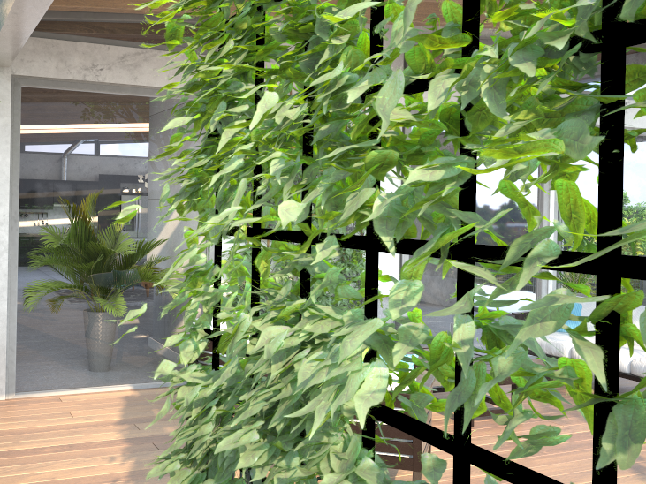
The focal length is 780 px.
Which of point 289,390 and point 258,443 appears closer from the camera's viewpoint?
point 289,390

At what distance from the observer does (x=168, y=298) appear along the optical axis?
274 inches

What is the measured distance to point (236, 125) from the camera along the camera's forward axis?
4.26 ft

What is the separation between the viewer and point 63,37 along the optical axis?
6.38m

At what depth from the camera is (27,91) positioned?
248 inches

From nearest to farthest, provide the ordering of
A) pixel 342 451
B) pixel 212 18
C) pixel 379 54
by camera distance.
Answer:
pixel 379 54 < pixel 342 451 < pixel 212 18

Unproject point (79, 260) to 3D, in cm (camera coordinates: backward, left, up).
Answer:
(-656, 208, -16)

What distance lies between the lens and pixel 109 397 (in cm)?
647

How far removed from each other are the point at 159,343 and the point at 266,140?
19.5 feet

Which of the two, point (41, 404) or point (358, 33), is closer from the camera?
point (358, 33)

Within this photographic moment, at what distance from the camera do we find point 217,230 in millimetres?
1540

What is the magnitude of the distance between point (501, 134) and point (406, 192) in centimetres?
20

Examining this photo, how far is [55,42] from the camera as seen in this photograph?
6330mm

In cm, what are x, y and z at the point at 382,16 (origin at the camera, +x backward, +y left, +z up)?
(-105, -8, 30)

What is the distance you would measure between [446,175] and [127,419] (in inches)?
213

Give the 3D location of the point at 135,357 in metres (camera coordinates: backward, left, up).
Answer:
(-6.84, 1.65, -1.01)

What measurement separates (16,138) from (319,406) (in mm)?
5940

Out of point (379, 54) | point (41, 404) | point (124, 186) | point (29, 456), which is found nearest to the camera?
point (379, 54)

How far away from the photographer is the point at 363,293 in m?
1.22

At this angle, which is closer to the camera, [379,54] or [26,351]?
[379,54]

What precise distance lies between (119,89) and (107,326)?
2.05 metres

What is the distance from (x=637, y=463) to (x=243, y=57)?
4.78m

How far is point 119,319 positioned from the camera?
676 cm
